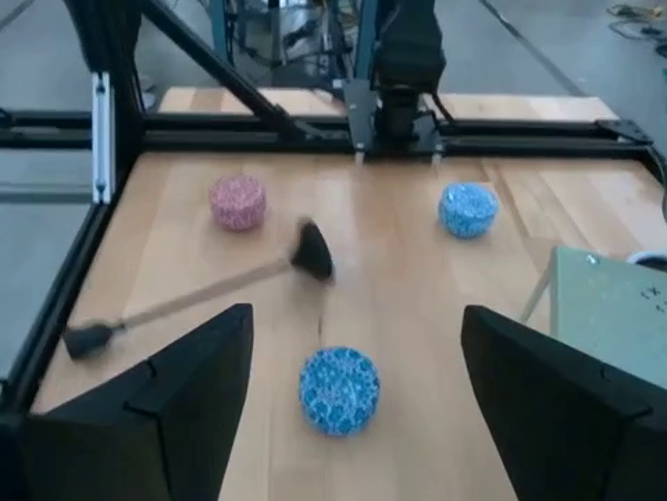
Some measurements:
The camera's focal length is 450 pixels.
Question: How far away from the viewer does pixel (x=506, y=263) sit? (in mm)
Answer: 494

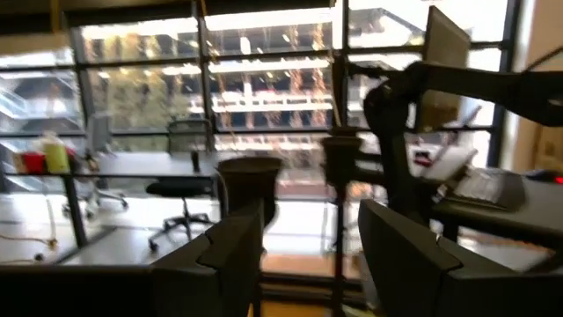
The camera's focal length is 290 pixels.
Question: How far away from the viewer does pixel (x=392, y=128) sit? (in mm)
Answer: 498

